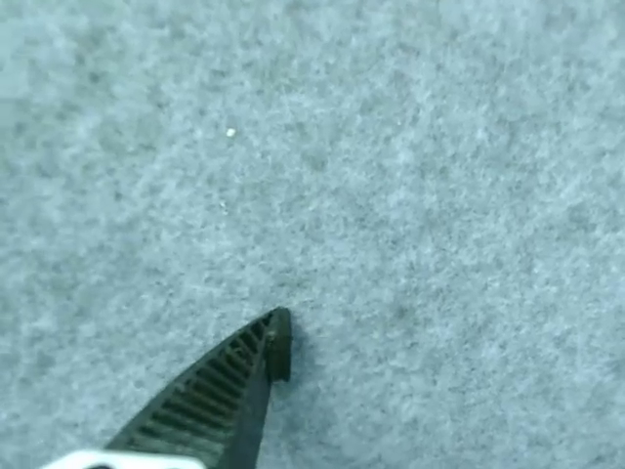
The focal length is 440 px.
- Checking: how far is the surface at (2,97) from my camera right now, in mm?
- 100 mm
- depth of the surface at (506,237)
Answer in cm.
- 12.3 cm
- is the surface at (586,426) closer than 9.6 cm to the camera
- no
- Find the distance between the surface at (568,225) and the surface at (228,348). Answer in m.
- 0.098 m
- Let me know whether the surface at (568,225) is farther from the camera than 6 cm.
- yes
